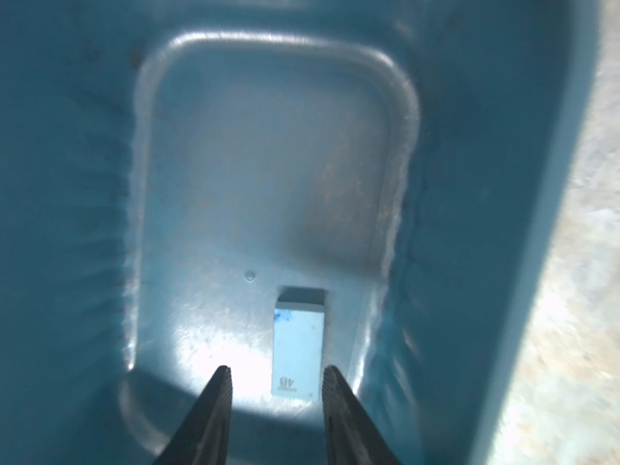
end effector tip to the pale blue eraser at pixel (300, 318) distance (cm): 3.4
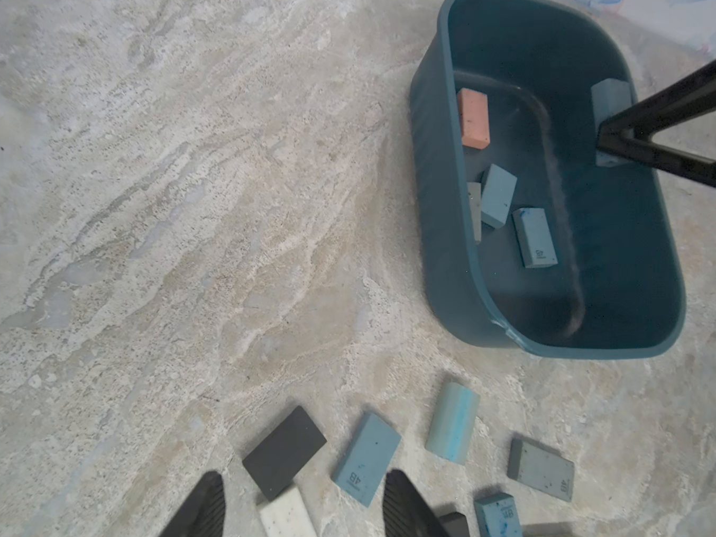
end effector tip to the dark teal storage box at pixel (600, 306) distance (cm): 28.3
